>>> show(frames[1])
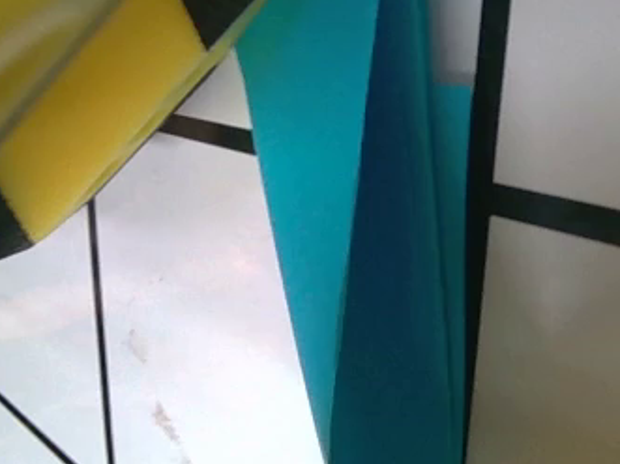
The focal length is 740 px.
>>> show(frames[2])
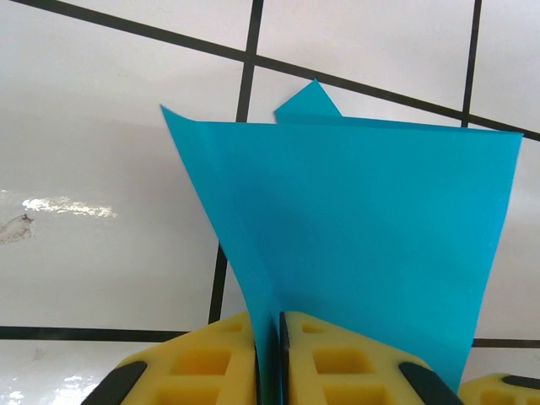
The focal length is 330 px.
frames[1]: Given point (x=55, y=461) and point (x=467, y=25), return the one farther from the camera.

Point (x=55, y=461).

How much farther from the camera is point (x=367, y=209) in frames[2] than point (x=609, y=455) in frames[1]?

5.0 cm.

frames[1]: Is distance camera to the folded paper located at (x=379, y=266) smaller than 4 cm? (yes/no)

No.

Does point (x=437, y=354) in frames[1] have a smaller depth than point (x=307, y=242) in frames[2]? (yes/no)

Yes.

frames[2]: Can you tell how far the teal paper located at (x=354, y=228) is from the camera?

Roughly 13.0 cm.

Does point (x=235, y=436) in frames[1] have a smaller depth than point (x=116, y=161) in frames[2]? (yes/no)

No.

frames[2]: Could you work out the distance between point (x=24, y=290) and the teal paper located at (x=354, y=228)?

Roughly 11.3 cm.

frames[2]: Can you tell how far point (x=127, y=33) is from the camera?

Roughly 10.8 cm.

